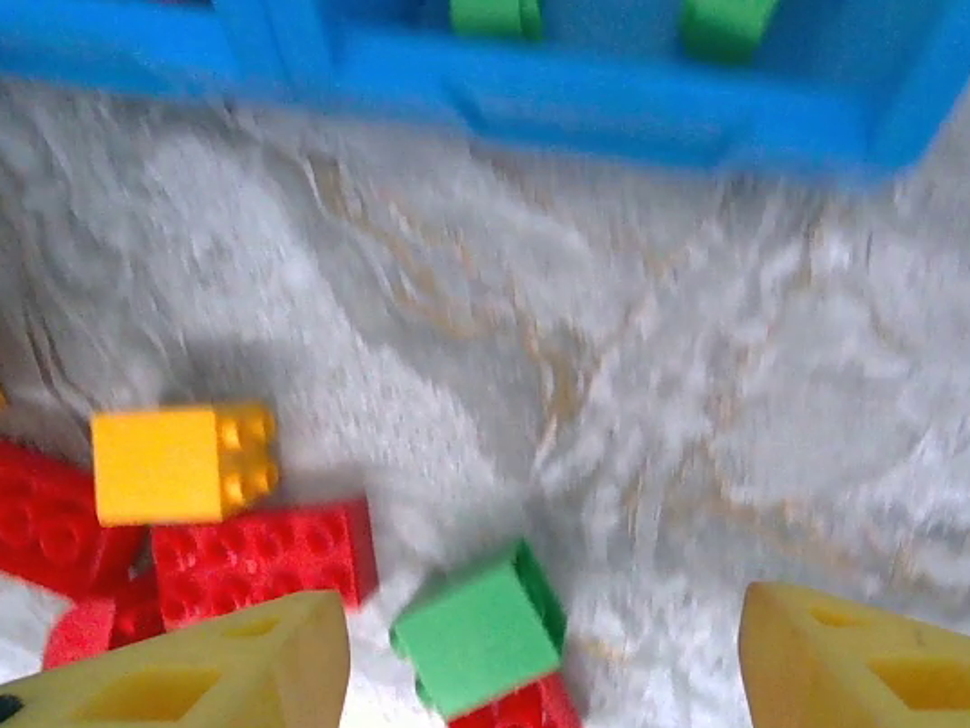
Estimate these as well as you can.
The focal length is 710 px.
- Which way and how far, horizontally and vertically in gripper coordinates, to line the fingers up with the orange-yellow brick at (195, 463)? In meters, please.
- Go 0.099 meters left and 0.042 meters down.
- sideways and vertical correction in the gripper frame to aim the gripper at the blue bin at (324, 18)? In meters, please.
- The sideways and vertical offset from the gripper's axis to the blue bin at (324, 18) is 0.050 meters left and 0.073 meters up.
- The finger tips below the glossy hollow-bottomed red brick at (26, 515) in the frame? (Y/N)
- Y.
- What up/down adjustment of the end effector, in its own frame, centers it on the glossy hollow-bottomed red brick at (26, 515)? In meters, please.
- It's 0.067 meters down in the gripper's frame.
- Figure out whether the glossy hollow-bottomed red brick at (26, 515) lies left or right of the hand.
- Should be left.
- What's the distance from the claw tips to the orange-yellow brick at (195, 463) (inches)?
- It's 5.8 inches.
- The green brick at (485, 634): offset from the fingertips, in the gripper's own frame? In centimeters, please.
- It's 1.5 centimeters left, 8.1 centimeters down and 7.4 centimeters forward.
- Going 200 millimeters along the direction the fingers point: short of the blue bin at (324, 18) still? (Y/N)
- N
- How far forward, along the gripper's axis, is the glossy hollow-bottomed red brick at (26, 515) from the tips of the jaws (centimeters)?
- That'd be 10.8 centimeters.
